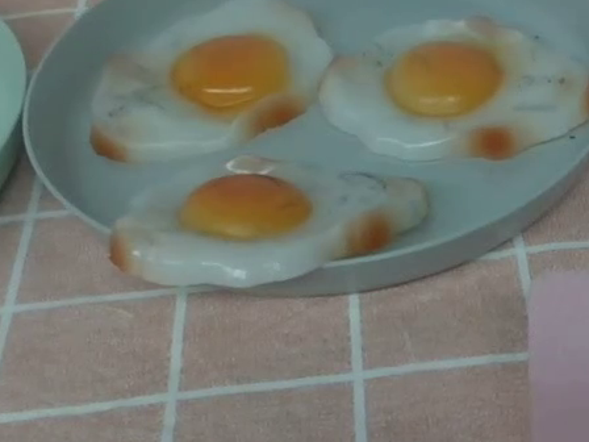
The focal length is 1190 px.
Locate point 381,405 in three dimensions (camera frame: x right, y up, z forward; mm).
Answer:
(21, -45, 290)

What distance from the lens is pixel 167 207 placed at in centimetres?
32.8

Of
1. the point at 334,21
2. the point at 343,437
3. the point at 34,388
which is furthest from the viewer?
the point at 334,21

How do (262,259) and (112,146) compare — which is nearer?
(262,259)

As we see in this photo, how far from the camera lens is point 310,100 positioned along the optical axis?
1.257 ft

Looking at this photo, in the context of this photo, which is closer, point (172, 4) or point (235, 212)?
point (235, 212)

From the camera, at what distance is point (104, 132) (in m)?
0.380

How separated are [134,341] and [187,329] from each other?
0.045 feet

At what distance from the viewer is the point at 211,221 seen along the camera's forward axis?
31.6 centimetres

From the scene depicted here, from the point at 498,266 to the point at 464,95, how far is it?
6.4cm

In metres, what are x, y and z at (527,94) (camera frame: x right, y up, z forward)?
(0.070, 0.039, 0.358)

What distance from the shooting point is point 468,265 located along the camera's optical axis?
1.059ft

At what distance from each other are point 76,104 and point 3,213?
0.150ft

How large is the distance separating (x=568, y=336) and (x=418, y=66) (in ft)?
0.468

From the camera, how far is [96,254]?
0.350m

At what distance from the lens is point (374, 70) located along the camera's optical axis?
1.252 feet

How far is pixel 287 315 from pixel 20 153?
120 millimetres

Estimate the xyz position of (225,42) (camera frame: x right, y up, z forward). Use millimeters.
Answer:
(-22, 58, 402)

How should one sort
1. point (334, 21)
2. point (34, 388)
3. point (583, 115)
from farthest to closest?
point (334, 21)
point (583, 115)
point (34, 388)

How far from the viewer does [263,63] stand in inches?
15.37

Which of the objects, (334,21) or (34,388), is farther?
(334,21)

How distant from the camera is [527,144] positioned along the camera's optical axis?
0.347m

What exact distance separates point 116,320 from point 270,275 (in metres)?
0.049
